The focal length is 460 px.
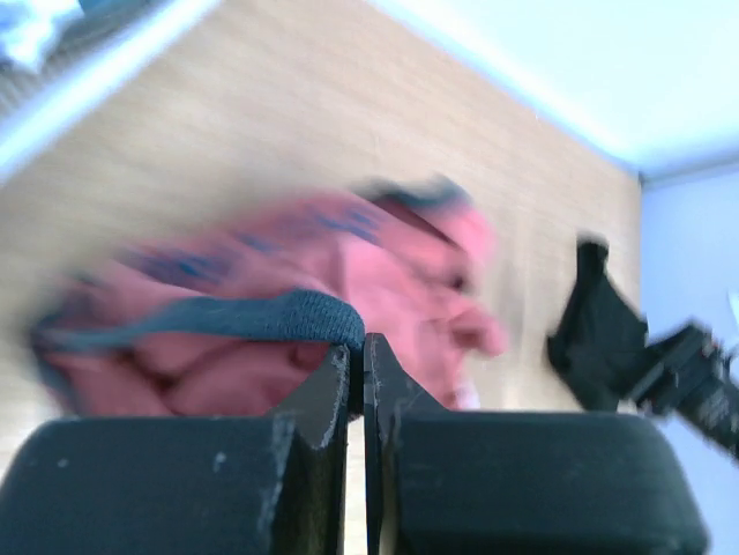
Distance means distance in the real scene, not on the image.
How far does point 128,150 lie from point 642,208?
84.9cm

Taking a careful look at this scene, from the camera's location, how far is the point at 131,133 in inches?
13.62

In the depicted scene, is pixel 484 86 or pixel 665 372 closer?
pixel 665 372

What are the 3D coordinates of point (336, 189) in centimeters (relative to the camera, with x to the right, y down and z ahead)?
(-3.4, -9.0, 45.0)

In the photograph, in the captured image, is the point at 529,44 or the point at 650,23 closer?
the point at 650,23

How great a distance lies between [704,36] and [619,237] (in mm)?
324

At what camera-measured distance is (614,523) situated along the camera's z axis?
0.029 meters

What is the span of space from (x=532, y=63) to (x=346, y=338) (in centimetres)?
62.7

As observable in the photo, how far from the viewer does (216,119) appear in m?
0.385

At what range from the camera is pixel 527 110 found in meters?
0.644

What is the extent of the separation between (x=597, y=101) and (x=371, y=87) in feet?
1.336

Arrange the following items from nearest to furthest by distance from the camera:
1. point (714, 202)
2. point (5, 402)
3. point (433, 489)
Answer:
point (433, 489)
point (5, 402)
point (714, 202)

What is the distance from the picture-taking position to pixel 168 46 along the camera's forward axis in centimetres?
36.5

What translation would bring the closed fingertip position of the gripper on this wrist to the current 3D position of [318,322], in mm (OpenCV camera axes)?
(-13, -5, -4)

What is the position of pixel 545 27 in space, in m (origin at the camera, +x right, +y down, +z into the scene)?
(0.217, -0.313, 0.557)

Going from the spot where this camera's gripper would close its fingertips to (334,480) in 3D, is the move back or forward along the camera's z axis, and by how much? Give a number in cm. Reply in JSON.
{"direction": "back", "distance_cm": 9.9}

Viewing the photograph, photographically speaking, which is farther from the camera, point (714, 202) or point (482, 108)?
point (714, 202)

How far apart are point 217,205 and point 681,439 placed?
2.721 feet

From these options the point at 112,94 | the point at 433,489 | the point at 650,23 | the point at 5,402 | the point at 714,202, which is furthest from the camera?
the point at 714,202

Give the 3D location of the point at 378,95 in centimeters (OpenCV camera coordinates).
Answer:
(0.8, -19.9, 48.8)

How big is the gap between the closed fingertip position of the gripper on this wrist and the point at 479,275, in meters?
0.438

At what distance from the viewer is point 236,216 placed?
0.390 metres

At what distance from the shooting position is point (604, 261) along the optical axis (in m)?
0.698

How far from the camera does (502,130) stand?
610 millimetres

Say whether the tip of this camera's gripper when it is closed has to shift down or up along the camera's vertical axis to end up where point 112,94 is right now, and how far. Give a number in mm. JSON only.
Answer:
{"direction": "up", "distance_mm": 159}

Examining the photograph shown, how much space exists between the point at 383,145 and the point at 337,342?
1.300ft

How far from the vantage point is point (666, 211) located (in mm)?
855
